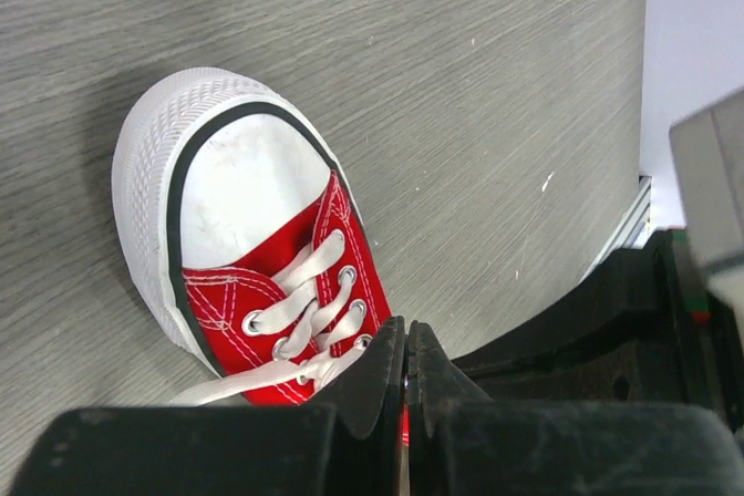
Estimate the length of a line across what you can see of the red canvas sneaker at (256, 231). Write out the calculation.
True size ≈ 8.3 cm
Edge pixels: (131, 274), (351, 200)
Size in the image = √((351 - 131)² + (274 - 200)²) = 232 px
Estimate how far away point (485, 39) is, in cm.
31.1
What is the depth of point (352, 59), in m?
0.229
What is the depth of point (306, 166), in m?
0.169
